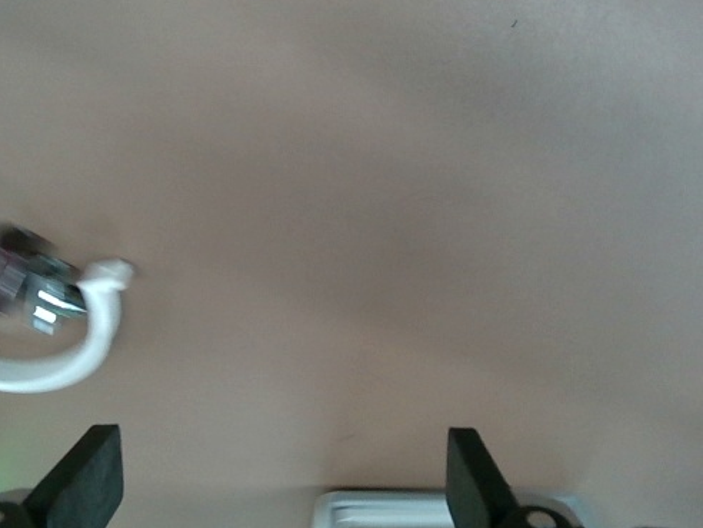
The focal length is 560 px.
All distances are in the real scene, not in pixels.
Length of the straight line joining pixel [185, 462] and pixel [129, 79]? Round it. About 0.37 m.
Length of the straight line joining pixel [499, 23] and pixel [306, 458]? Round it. About 0.42 m.
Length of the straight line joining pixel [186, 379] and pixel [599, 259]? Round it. About 0.35 m.
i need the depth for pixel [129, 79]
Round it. About 0.33 m.
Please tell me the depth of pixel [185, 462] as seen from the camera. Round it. About 0.53 m.
